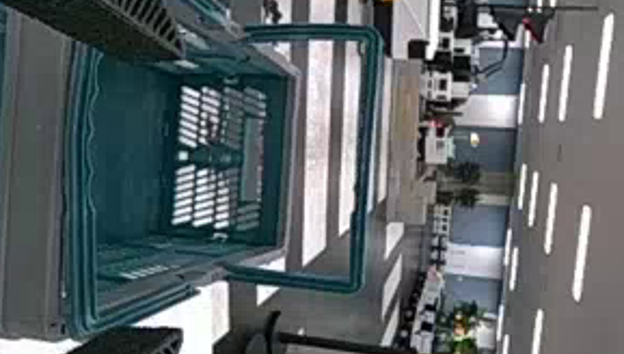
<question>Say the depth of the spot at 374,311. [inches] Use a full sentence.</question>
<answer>From the lens, the spot at 374,311 is about 247.4 in away.</answer>
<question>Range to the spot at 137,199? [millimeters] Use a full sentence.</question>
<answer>Along the camera's viewing axis, the spot at 137,199 is 504 mm out.</answer>
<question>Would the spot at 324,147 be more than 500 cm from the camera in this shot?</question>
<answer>no</answer>
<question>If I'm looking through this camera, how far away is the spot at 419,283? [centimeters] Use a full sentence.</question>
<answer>Looking through the camera, the spot at 419,283 is about 1175.5 cm away.</answer>
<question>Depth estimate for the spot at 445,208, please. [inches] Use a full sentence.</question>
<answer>Along the camera's viewing axis, the spot at 445,208 is 466.3 in out.</answer>
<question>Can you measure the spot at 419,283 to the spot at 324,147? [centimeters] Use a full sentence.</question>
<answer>The Euclidean distance from the spot at 419,283 to the spot at 324,147 measures 908.0 cm.</answer>
